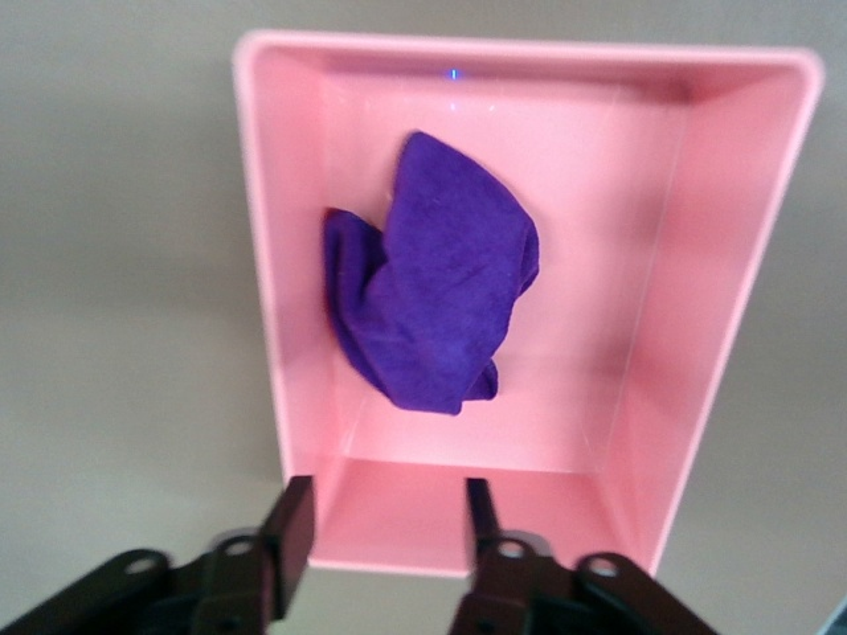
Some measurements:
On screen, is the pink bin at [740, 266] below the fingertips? no
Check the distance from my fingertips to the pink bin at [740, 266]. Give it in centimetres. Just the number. 20.9
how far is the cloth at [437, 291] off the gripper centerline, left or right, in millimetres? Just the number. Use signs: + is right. 18
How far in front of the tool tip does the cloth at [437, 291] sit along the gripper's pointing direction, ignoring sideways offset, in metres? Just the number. 0.143
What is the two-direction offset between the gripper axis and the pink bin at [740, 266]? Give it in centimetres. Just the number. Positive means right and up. (16.8, 7.5)
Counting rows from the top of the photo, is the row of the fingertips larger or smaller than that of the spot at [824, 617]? smaller
